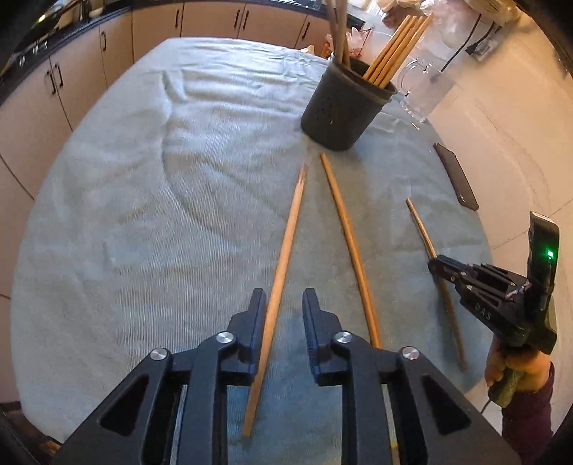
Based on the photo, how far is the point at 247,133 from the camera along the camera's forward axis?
0.701 ft

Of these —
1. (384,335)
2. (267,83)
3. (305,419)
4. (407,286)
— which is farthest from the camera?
(267,83)

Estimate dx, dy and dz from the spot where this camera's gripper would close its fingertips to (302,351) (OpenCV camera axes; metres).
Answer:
(0.012, 0.046, 0.012)

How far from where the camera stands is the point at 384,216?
0.22 m

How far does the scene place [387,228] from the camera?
21.8 cm

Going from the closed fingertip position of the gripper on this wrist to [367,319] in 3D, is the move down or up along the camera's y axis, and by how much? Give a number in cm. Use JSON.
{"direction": "down", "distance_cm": 3.3}

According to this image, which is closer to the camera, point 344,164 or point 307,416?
point 307,416

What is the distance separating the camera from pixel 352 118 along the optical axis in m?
0.20

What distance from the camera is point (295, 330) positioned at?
149 millimetres

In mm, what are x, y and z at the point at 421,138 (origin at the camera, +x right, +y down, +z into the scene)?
(285, -209, 363)

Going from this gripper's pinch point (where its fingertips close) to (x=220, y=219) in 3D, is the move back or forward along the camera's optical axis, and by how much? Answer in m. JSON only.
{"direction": "forward", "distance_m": 0.036}

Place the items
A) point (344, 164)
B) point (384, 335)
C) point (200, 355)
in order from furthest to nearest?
point (344, 164) > point (384, 335) > point (200, 355)

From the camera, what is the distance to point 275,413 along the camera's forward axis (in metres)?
0.12

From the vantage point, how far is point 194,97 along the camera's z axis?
0.22 meters

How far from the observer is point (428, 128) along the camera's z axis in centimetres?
42.1

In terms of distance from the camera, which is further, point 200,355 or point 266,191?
point 266,191

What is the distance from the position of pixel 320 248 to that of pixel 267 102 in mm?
205

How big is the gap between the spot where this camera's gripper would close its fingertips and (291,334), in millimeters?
38

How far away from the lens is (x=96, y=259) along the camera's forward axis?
121 mm

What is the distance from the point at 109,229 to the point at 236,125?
167mm

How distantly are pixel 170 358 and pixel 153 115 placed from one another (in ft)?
0.81

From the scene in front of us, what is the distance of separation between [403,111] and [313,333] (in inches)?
21.25

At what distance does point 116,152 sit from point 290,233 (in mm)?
192

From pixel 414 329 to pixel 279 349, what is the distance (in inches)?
5.42

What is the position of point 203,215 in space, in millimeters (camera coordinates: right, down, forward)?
(-64, -18, 164)

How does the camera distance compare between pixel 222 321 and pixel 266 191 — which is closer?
pixel 222 321

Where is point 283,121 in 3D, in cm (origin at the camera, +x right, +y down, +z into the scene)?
(-0.1, -14.3, 24.1)
